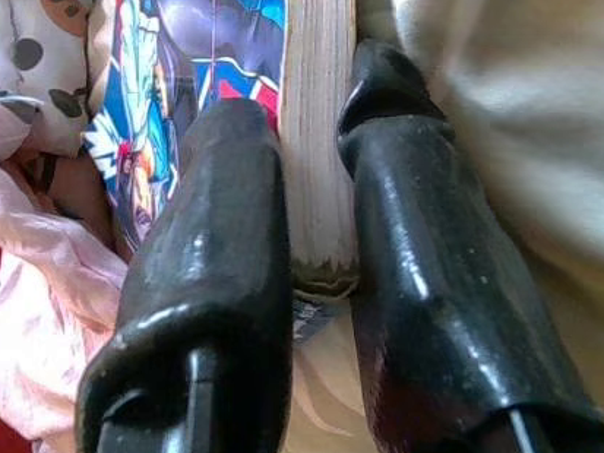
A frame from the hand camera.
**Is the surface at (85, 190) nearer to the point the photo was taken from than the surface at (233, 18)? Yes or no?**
No.

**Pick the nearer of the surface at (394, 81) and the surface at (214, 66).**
surface at (394, 81)

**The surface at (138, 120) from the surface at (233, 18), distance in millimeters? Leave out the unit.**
122

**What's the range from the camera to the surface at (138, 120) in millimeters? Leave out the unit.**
235

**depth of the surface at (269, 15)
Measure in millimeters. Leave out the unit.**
107

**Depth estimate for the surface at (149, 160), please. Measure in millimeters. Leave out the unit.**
223

